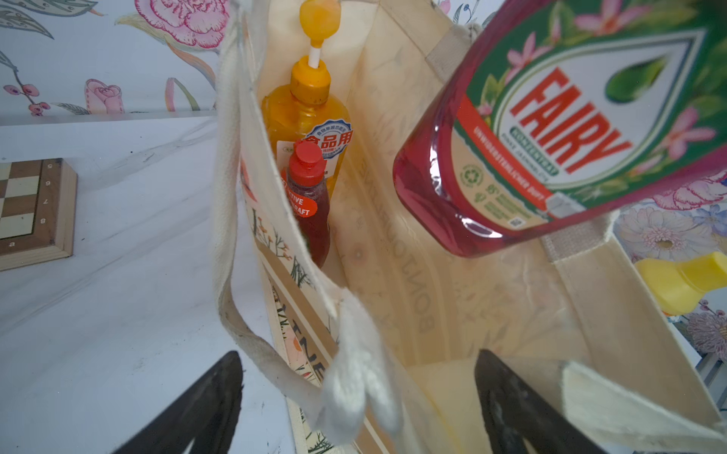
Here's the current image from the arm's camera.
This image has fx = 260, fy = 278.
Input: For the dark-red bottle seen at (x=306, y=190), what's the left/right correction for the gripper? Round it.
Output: Around 4 cm left.
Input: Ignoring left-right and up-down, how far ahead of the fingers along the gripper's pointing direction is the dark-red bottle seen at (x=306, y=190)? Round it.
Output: The dark-red bottle seen at (x=306, y=190) is 14 cm ahead.
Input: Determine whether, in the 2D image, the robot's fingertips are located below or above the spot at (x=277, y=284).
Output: The robot's fingertips appear below the spot at (x=277, y=284) in the 2D image.
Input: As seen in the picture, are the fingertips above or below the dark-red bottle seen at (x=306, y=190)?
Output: In the picture, the fingertips are below the dark-red bottle seen at (x=306, y=190).
